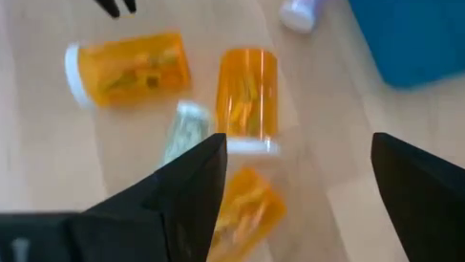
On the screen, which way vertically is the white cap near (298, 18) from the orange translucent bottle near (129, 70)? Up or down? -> up
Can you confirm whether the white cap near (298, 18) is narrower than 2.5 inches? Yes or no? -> yes
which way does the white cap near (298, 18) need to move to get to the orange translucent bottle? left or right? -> left
